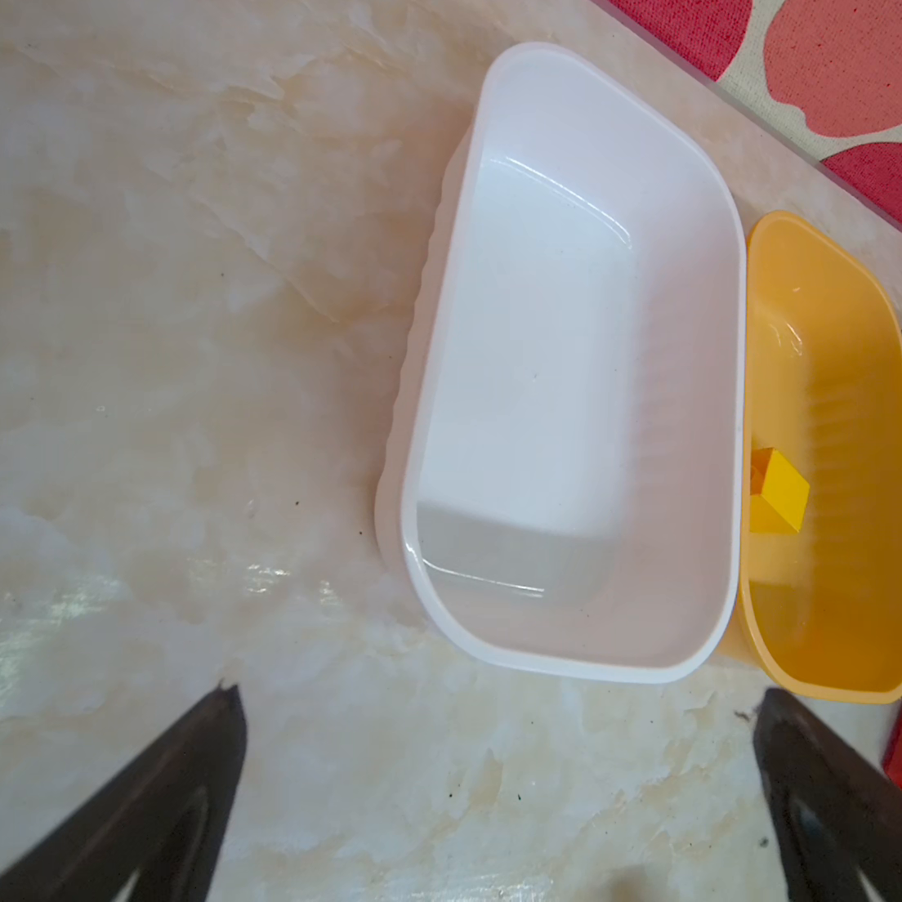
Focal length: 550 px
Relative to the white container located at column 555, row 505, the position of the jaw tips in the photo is lower.
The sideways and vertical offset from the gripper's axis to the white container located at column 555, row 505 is 3.2 centimetres right and 8.2 centimetres down.
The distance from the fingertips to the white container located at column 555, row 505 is 18.8 centimetres.
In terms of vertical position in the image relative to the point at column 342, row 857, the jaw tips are further up.
